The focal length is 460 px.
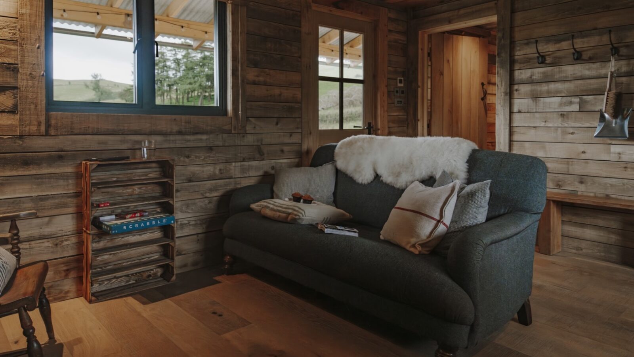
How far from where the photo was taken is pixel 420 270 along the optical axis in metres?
2.00

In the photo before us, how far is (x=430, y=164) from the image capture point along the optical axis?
274cm

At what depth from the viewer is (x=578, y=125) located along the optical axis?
360 cm

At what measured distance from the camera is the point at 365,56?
4.57 metres

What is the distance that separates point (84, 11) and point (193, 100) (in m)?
0.88

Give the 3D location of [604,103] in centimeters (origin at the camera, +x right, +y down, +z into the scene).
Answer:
(215, -56, 343)

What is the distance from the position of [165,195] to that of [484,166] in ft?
6.85

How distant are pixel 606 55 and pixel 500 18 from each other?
3.12 feet

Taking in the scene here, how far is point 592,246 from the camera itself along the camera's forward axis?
3.65 m

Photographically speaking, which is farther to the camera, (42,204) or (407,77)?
(407,77)

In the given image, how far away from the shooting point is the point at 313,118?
4066 mm

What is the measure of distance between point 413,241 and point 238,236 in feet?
4.30

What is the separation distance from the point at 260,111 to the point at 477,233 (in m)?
2.18

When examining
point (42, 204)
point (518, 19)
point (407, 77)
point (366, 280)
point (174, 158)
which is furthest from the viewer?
point (407, 77)

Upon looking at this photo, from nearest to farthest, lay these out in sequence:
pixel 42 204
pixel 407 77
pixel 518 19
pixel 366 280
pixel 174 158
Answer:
pixel 366 280
pixel 42 204
pixel 174 158
pixel 518 19
pixel 407 77

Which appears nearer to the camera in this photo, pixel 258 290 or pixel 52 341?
pixel 52 341

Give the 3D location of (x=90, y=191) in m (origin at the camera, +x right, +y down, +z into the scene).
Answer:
(-1.33, 0.08, 2.69)

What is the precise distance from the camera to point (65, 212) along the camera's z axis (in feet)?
9.09

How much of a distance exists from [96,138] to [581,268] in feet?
11.4

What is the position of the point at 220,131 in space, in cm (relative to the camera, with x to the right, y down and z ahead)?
(-72, -35, 345)

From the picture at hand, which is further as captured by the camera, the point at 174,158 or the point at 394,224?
the point at 174,158

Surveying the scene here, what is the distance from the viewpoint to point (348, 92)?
174 inches

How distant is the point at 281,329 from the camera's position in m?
2.39
